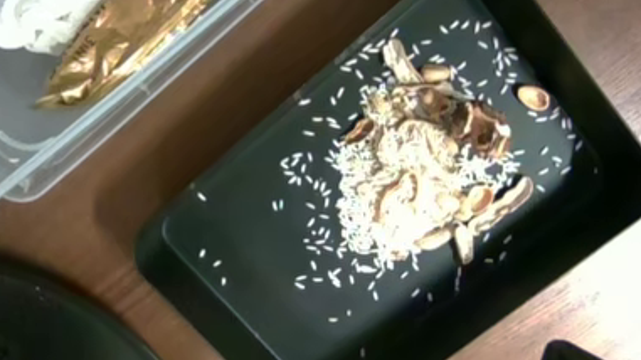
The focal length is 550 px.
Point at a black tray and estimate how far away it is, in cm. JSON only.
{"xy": [328, 347], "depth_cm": 38.2}
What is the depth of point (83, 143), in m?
0.356
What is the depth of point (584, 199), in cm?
35.0
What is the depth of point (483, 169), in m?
0.346
